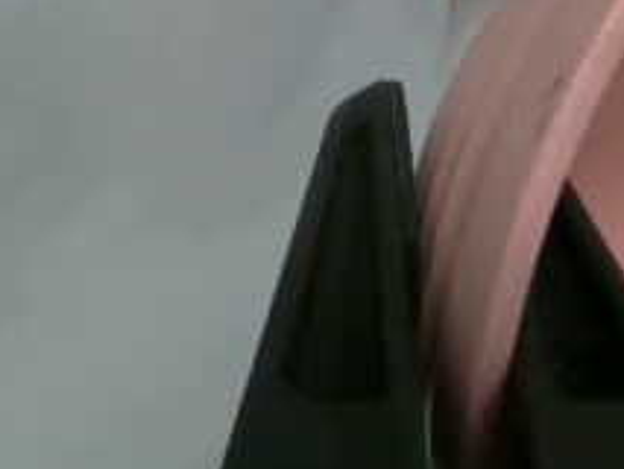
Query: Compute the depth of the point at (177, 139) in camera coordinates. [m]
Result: Around 0.304 m.
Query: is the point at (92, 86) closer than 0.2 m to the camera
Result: no
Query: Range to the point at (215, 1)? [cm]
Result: About 27.7 cm.
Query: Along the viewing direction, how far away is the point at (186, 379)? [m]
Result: About 0.403 m.
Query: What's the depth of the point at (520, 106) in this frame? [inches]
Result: Around 3.5 in.
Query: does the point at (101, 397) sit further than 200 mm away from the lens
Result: yes
